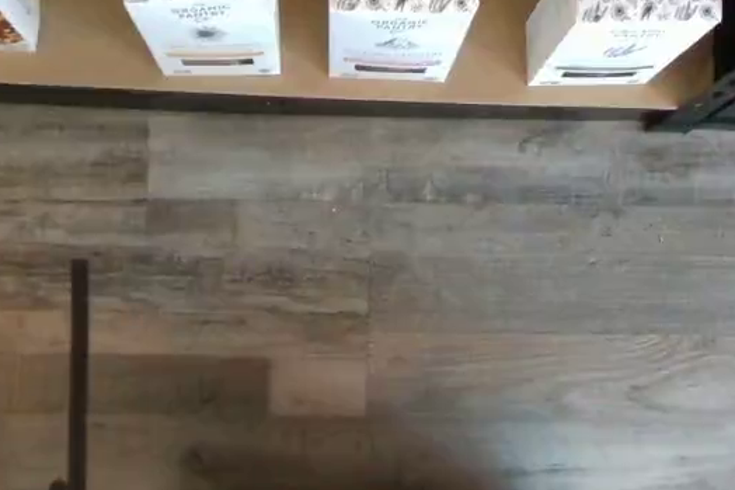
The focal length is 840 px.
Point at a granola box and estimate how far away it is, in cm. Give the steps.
Pixel: (205, 18)
Edges: (133, 21), (278, 21)
Size in pixels = 278 − 133 = 145 px
Real size ≈ 12.3 cm
Depth = focal length × real size ÷ size in pixels = 840 × 12.3 ÷ 145 = 71.3 cm
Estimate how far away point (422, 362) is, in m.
0.930
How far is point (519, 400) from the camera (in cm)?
93.1
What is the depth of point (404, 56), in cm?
79.7
